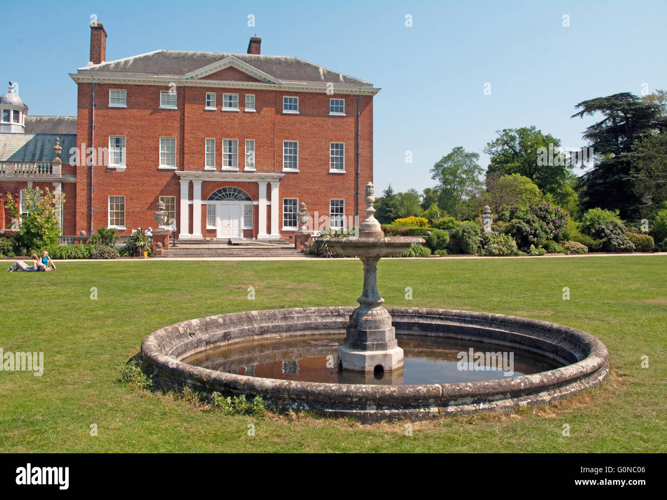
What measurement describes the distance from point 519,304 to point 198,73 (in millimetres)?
29479

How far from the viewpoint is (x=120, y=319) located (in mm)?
10196

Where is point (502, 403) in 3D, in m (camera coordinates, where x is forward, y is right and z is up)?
(5.43, 1.74, -1.57)

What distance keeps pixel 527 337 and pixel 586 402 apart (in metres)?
2.69

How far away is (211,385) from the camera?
5684 millimetres

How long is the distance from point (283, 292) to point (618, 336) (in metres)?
8.00

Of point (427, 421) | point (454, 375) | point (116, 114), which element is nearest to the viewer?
point (427, 421)

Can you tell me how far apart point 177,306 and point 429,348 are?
5.74 meters

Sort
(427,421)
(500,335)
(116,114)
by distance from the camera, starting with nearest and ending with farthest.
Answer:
1. (427,421)
2. (500,335)
3. (116,114)

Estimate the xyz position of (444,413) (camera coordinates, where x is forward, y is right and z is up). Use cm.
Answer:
(529, 111, -164)

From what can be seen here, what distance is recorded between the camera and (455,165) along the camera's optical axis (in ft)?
254

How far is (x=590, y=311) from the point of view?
11202 millimetres

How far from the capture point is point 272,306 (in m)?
11.7

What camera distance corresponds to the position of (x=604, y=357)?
21.5 feet

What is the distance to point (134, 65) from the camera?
35709 millimetres

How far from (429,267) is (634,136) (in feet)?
122

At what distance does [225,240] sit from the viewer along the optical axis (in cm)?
3440

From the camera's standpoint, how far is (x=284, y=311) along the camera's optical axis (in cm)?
975

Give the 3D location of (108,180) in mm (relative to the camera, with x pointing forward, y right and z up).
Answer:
(34826, -14891, 4581)

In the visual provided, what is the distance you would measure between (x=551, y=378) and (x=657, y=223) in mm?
36206

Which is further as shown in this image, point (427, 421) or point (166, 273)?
point (166, 273)

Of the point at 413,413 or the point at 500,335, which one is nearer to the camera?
the point at 413,413
